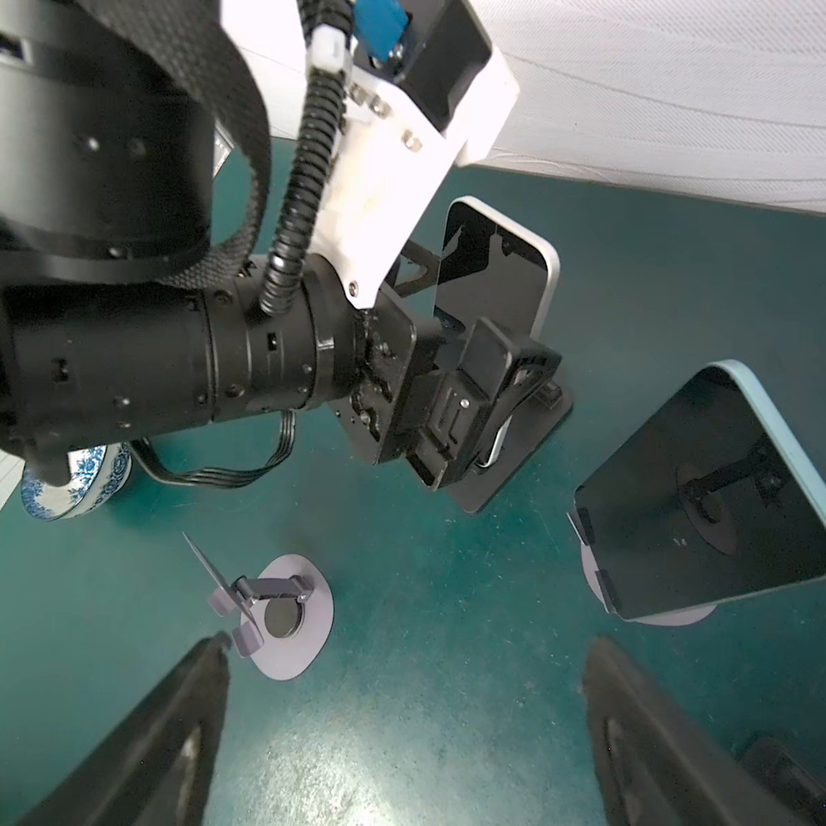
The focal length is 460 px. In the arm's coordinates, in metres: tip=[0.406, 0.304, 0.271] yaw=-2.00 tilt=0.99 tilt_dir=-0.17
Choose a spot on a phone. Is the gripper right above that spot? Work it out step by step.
Phone: pixel (498, 277)
Where the gripper would land: (540, 653)
Gap right in the picture ≈ 0.019 m (measured in the arm's xy plane; from this camera angle, the point appears left of the landing spot)
Gap up in the picture ≈ 0.160 m
Picture right, in the arm's axes = (cos(yaw), sin(yaw)) = (cos(-2.00), sin(-2.00)) = (-0.416, -0.909)
Picture up, in the arm's axes = (-sin(yaw), cos(yaw)) = (0.909, -0.416)
Move = gap right * picture right + gap up * picture up = 0.019 * (-0.416, -0.909) + 0.160 * (0.909, -0.416) = (0.138, -0.084) m
Target = tip + move = (0.406, 0.304) + (0.138, -0.084) = (0.544, 0.220) m
Distance to move = sqrt(0.138^2 + (-0.084)^2) = 0.162 m
Lined up (within 0.02 m)? 0.162 >= 0.02, so no
